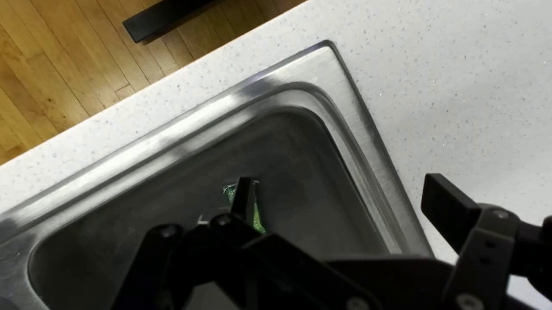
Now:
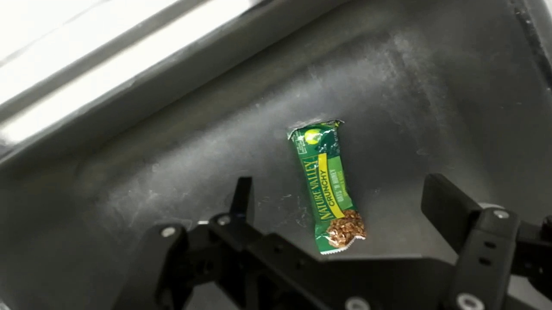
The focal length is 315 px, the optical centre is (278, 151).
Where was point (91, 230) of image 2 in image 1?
[91, 257]
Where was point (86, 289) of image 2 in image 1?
[94, 297]
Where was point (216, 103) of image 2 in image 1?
[176, 170]
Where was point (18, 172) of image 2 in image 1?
[59, 233]
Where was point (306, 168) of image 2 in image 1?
hidden
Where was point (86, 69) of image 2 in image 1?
[108, 184]
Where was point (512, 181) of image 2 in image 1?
[353, 216]
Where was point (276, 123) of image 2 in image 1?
[216, 181]
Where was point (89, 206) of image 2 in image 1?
[88, 241]
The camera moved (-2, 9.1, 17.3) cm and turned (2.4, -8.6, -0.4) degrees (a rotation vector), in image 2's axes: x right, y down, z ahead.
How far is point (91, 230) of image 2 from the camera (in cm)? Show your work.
Match in image 1: (91, 257)
Lens distortion: small
With the camera's turn undone = (91, 257) rotated by (-2.4, 8.6, 0.4) degrees = (147, 262)
Shift in x = 147 − 91 = 56 px
Pixels from centre = 147 − 278 = -131 px
Depth = (focal length × move right − pixels from centre × move ahead) ÷ shift = (315 × (-2) − (-131) × 17.3) ÷ 56 = (-630 − (-2266.3)) ÷ 56 = 1636.3 ÷ 56 = 29.2 cm
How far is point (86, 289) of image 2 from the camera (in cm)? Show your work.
Match in image 1: (94, 297)
Lens distortion: small
With the camera's turn undone = (94, 297) rotated by (-2.4, 8.6, 0.4) degrees = (149, 301)
Shift in x = 149 − 86 = 63 px
Pixels from centre = 149 − 278 = -129 px
Depth = (focal length × move right − pixels from centre × move ahead) ÷ shift = (315 × (-2) − (-129) × 17.3) ÷ 63 = (-630 − (-2231.7)) ÷ 63 = 1601.7 ÷ 63 = 25.4 cm
